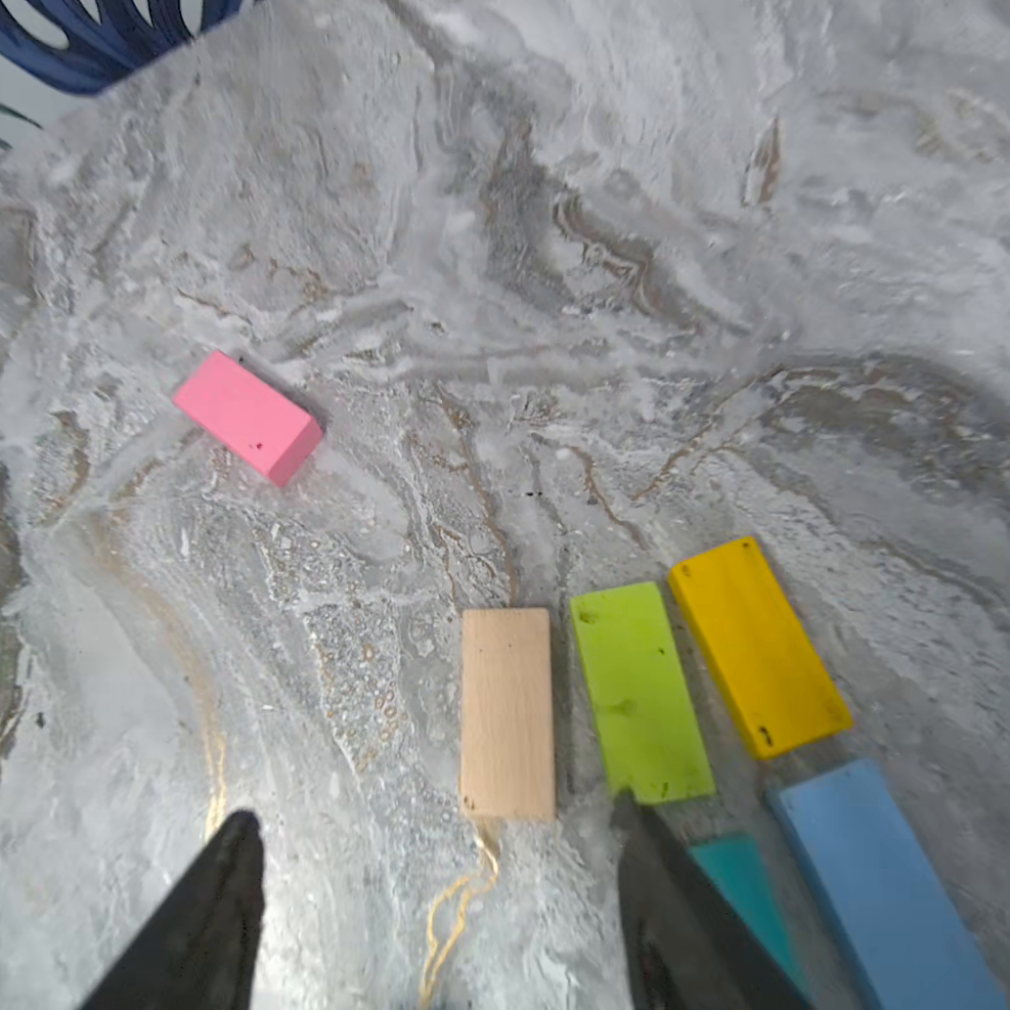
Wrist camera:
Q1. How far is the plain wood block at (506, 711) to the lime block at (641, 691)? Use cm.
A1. 4.2 centimeters

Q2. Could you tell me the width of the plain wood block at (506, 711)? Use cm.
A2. 3.0 centimeters

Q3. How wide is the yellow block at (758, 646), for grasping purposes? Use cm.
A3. 3.2 centimeters

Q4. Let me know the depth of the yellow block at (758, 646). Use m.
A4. 0.205 meters

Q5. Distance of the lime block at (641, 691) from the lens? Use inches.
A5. 8.0 inches

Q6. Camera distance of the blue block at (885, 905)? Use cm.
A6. 17.6 centimeters

